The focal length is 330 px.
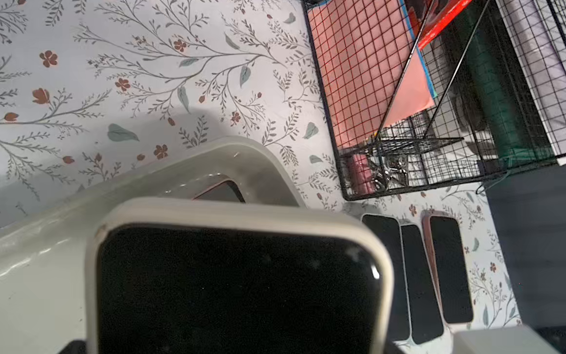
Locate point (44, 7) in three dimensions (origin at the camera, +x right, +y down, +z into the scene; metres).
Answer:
(-0.249, -0.167, 0.301)

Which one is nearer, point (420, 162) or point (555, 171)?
point (420, 162)

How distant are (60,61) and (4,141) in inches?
3.70

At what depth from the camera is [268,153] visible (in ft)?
1.135

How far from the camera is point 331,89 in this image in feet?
1.587

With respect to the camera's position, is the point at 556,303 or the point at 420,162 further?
the point at 556,303

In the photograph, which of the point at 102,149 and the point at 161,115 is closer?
the point at 102,149

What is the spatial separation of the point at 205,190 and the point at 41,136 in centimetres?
17.1

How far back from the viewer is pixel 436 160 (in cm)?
60.4

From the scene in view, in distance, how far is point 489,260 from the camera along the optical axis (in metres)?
0.627

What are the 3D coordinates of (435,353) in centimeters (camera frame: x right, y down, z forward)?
(20.2, 22.7, 50.2)

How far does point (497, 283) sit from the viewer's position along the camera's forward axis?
2.048ft

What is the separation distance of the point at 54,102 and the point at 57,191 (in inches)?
3.34

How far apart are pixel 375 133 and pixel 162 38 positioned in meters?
0.282

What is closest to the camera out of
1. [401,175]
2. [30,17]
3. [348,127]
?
[30,17]

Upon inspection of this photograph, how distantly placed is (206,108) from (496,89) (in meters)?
0.417

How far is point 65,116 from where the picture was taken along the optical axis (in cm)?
29.2

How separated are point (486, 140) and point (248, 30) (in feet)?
1.233

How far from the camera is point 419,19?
15.10 inches

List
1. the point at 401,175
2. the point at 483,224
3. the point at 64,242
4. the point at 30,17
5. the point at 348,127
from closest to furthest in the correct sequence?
the point at 64,242 → the point at 30,17 → the point at 348,127 → the point at 401,175 → the point at 483,224

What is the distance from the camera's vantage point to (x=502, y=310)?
2.012 ft

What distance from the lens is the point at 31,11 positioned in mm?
292

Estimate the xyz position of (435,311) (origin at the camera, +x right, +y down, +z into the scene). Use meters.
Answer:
(0.205, 0.176, 0.510)
